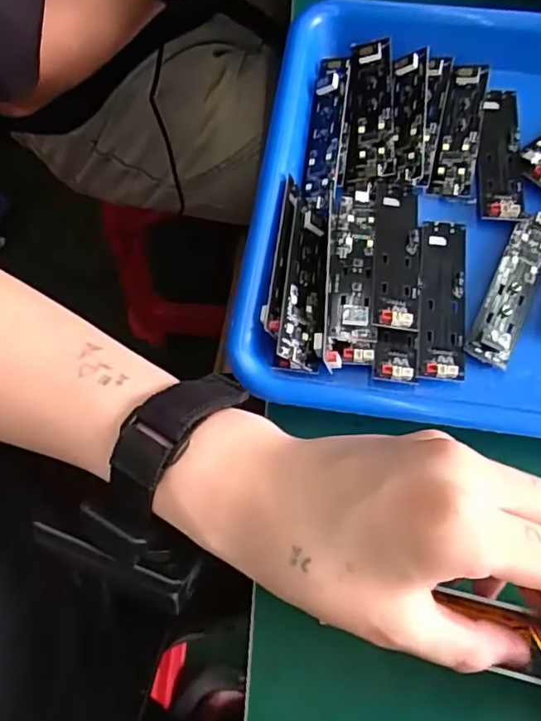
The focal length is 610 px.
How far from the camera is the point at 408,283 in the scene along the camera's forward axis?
313 millimetres

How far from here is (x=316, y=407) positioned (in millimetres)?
280

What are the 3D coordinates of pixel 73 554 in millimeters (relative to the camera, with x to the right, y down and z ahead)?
(-84, 83, 258)

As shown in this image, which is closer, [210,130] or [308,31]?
[308,31]

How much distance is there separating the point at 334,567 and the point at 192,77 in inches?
19.93

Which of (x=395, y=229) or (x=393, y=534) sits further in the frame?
(x=395, y=229)

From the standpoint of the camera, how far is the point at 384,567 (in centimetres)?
20.2

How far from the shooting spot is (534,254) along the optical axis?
32.4cm

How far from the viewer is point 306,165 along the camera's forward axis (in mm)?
351

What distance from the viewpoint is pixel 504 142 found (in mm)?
347

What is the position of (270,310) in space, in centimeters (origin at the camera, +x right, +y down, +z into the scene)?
(0.0, -2.5, 30.1)

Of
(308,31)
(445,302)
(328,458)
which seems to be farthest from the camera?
(308,31)

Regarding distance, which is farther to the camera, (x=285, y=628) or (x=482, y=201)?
(x=482, y=201)

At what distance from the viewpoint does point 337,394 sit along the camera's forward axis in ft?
0.926

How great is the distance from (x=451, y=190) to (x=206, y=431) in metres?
0.203

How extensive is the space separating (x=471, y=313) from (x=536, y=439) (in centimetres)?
7.4

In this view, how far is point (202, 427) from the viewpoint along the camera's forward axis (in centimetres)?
24.2

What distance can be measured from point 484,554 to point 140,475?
125 millimetres

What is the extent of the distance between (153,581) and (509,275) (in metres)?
0.231

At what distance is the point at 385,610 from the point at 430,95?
29.1cm

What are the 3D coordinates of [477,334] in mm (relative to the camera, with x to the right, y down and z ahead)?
(105, -13, 306)

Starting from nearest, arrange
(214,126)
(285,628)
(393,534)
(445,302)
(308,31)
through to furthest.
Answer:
(393,534) < (285,628) < (445,302) < (308,31) < (214,126)

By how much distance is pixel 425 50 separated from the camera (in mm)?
362
